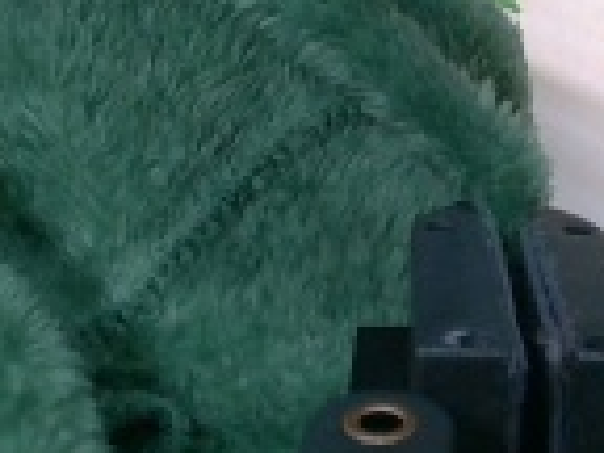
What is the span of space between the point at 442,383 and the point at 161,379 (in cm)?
5.4

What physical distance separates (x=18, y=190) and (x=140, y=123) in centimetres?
1.9

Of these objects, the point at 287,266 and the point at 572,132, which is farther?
the point at 572,132

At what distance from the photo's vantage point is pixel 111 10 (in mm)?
131

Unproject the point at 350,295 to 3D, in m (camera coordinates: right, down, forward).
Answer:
(0.006, 0.008, 0.106)

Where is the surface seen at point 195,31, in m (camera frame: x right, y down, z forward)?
(-0.013, -0.025, 0.119)

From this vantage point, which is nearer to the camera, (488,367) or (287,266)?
(488,367)

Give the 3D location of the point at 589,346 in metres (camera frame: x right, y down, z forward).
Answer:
(0.024, 0.010, 0.073)

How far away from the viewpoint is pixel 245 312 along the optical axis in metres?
0.11

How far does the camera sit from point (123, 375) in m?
0.12

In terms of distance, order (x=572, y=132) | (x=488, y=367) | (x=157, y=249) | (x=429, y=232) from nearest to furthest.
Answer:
1. (x=488, y=367)
2. (x=429, y=232)
3. (x=157, y=249)
4. (x=572, y=132)

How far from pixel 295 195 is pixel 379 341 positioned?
0.03m

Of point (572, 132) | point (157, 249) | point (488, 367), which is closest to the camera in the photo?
point (488, 367)

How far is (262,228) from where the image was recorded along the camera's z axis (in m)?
0.11

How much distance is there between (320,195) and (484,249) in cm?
2.4

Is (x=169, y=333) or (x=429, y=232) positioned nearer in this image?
(x=429, y=232)

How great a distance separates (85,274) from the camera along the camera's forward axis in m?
0.12

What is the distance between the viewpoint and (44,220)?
12.5cm

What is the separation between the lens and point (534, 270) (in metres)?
0.09

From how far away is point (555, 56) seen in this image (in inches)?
8.20

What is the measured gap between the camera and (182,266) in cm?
11.7

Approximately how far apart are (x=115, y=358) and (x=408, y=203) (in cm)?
4.4

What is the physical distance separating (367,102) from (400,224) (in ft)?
0.05
